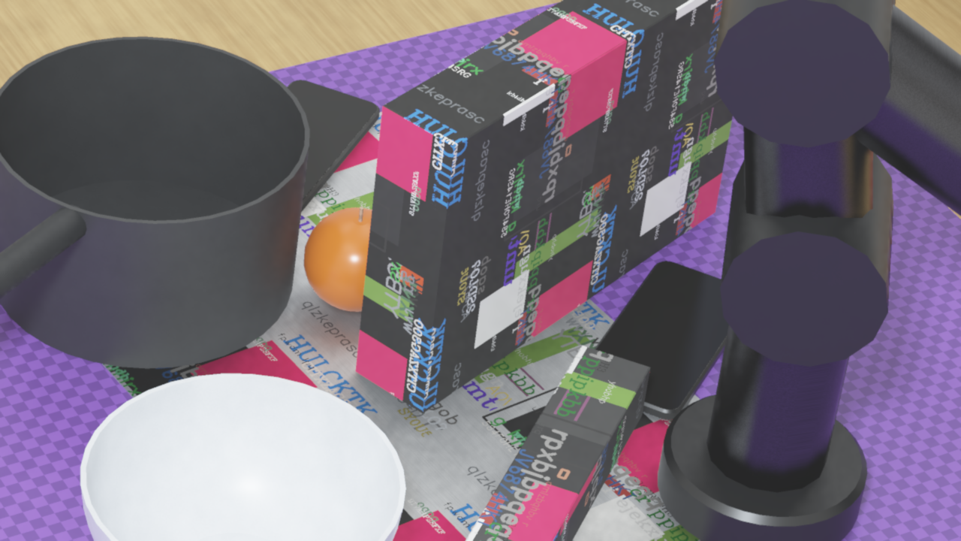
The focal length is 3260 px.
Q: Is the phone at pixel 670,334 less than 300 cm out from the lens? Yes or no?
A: Yes
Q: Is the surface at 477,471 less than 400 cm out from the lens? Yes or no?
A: Yes
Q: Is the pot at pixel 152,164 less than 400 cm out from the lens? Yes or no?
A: Yes
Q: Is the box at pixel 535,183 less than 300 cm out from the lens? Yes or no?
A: Yes
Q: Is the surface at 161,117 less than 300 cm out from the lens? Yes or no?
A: Yes
